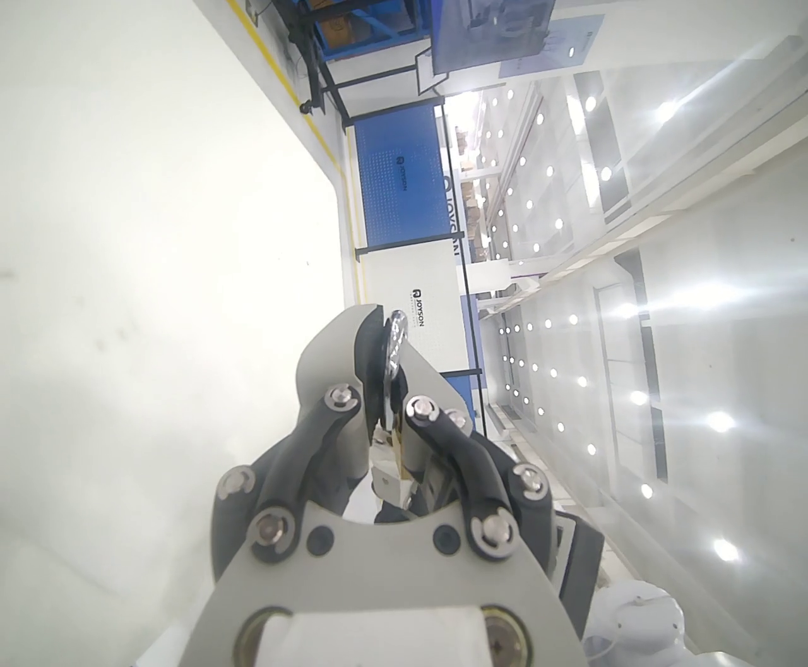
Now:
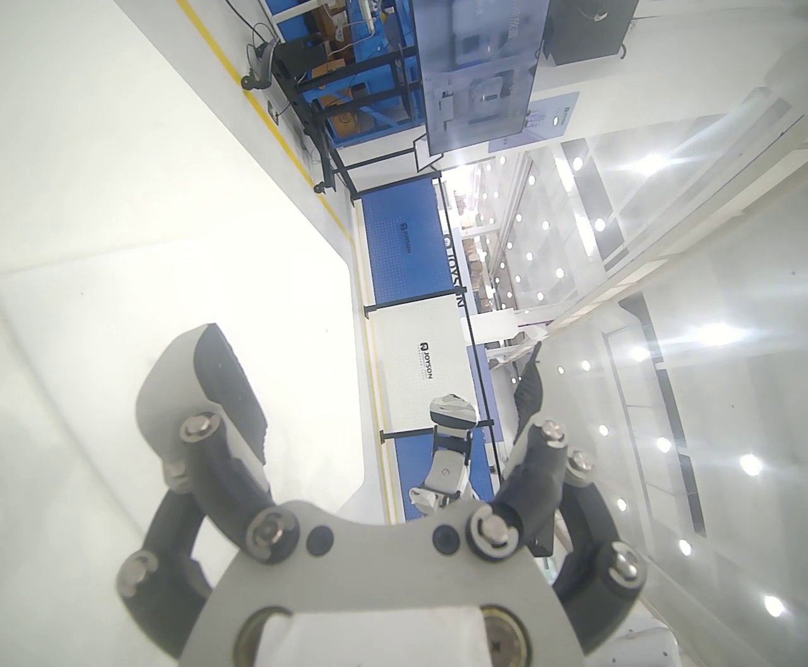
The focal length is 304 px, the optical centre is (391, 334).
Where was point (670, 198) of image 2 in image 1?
[683, 149]
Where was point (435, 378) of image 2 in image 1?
[427, 326]
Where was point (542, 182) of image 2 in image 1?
[551, 122]
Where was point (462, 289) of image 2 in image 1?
[459, 234]
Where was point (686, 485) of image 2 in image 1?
[654, 435]
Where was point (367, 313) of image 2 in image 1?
[358, 256]
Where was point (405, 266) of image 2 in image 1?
[399, 206]
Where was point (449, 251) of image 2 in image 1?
[448, 194]
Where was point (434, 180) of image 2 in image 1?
[436, 109]
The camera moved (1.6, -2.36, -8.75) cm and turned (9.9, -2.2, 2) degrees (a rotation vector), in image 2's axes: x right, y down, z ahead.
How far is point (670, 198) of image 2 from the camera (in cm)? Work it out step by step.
In image 1: (683, 149)
Lens distortion: too large to triangulate
Depth by eye ≈ 347.4 cm
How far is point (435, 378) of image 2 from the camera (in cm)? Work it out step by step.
In image 1: (427, 326)
Lens distortion: small
With the camera's turn undone = (427, 326) rotated by (-9.9, 2.2, -2) degrees = (440, 377)
Parallax in x = 440 − 435 = 5 px, too small to triangulate
Depth by eye ≈ 341.8 cm
